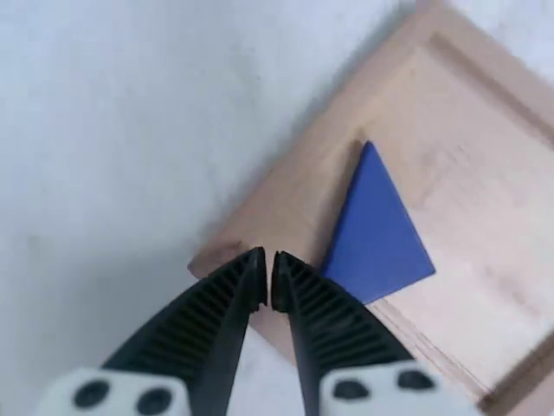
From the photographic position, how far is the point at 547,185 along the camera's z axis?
0.436 ft

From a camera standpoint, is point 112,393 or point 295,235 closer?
point 112,393

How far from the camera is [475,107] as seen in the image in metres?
0.133

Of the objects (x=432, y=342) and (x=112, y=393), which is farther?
(x=432, y=342)

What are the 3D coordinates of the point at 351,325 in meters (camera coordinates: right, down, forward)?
(0.019, 0.029, 0.094)

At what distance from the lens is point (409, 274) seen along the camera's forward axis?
136 millimetres

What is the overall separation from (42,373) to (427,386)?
0.471 feet

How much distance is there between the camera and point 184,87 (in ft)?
0.464

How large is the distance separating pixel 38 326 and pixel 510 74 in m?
0.193

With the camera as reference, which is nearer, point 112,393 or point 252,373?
point 112,393

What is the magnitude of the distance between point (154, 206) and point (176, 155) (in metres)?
0.020

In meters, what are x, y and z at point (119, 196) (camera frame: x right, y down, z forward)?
(-0.056, -0.002, 0.145)

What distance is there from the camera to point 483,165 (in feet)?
0.439

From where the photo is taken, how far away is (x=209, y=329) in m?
0.094

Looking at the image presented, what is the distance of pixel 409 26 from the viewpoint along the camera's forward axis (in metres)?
0.136

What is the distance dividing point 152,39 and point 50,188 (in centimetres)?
6.7

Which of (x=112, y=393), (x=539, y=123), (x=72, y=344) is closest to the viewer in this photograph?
(x=112, y=393)

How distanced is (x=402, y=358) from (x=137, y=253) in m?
0.101

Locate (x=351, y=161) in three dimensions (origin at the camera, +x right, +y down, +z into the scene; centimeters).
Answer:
(2.8, -1.4, 13.8)

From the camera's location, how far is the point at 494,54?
0.134m

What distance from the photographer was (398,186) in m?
0.136

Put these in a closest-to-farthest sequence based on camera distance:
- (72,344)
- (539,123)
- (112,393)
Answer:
(112,393) → (539,123) → (72,344)
